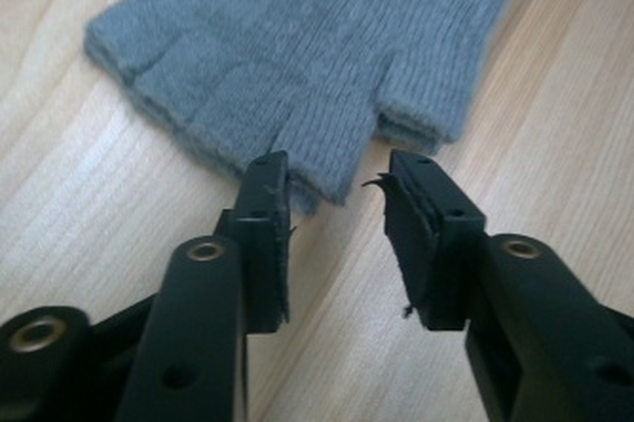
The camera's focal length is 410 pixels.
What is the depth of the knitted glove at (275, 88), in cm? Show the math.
Actual size ~ 10.9 cm
Opposite edges: (126, 88), (473, 88)
Size in the image = 473 - 126 = 347 px
Depth = focal length * actual size / size in the image = 410 * 10.9 / 347 = 12.9 cm
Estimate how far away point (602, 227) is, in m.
0.147
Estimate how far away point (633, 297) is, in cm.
14.1
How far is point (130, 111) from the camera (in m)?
0.134
